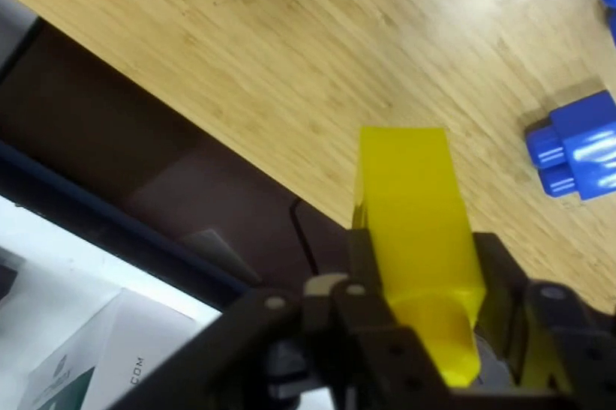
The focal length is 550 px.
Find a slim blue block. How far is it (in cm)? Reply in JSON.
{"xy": [580, 148], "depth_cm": 35.1}
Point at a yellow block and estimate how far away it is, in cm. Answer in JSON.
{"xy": [410, 207], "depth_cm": 16.4}
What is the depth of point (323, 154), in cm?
40.4
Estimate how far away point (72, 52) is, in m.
0.627
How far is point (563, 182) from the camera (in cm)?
37.7
